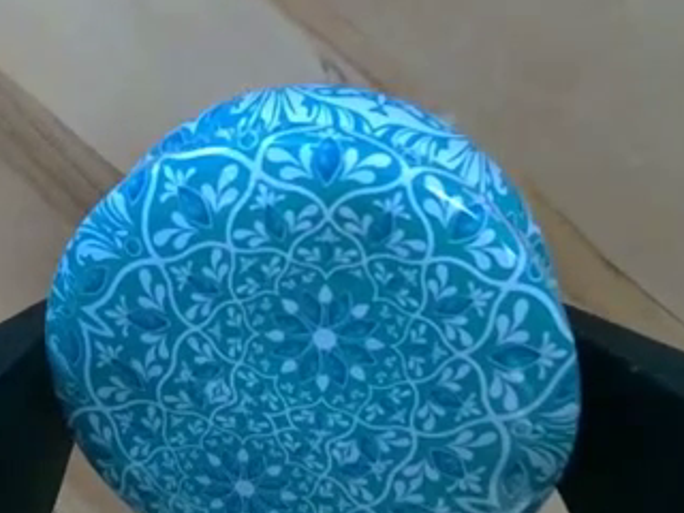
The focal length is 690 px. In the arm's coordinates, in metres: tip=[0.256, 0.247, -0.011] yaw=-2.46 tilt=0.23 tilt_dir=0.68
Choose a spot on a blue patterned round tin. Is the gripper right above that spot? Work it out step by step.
Blue patterned round tin: at (311, 343)
Where the gripper would land: (312, 310)
Offset right in the image ≈ 0.003 m
Offset up in the image ≈ 0.015 m (measured parallel to the ground, though from here the point appears below the landing spot)
Image right, in the arm's axes = (cos(yaw), sin(yaw)) = (cos(-2.46), sin(-2.46)) = (-0.777, -0.630)
Image up, in the arm's axes = (-sin(yaw), cos(yaw)) = (0.630, -0.777)
Move = offset right × image right + offset up × image up = 0.003 × (-0.777, -0.630) + 0.015 × (0.630, -0.777) = (0.007, -0.014) m
Target = tip + move = (0.256, 0.247) + (0.007, -0.014) = (0.263, 0.233) m
Distance to move = √(0.007² + (-0.014)²) = 0.016 m
Lined up (within 0.02 m)? 0.016 < 0.02, so yes
